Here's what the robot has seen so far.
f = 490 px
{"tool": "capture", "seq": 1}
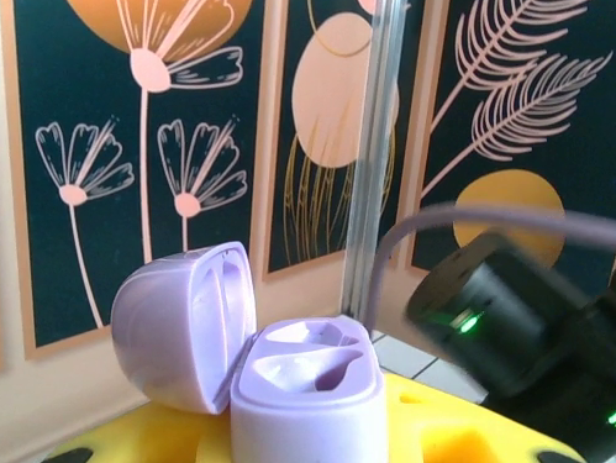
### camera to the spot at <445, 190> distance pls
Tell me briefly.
Maybe 82.8 cm.

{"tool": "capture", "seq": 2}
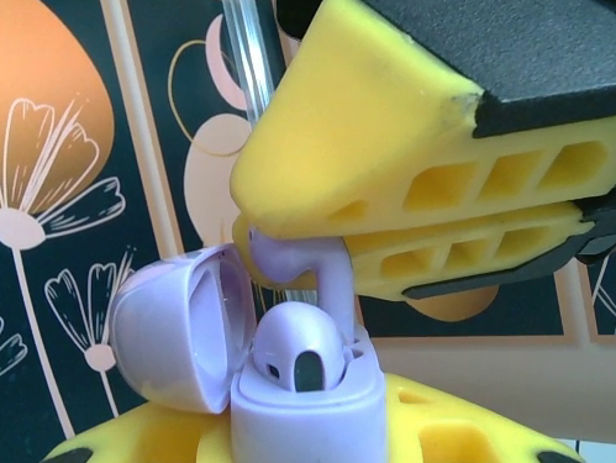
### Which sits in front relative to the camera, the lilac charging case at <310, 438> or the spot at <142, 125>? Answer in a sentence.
The nearer one is the lilac charging case at <310, 438>.

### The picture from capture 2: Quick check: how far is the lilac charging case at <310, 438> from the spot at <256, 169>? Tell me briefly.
Around 4.1 cm, point to point.

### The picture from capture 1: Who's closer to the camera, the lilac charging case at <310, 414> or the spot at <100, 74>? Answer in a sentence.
It's the lilac charging case at <310, 414>.

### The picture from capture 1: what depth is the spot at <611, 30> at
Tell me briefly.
Roughly 63.3 cm from the viewpoint.

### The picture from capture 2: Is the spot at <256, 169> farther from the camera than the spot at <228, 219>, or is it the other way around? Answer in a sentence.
The spot at <228, 219> is the farther one.

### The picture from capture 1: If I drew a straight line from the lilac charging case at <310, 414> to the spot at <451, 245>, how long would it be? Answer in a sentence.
It comes to 82.0 cm.

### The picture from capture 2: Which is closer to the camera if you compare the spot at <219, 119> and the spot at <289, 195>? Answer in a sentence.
That's the spot at <289, 195>.

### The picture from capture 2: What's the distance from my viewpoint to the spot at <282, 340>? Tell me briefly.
6.3 cm.

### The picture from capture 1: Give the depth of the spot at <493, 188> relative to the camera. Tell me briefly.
77.4 cm.

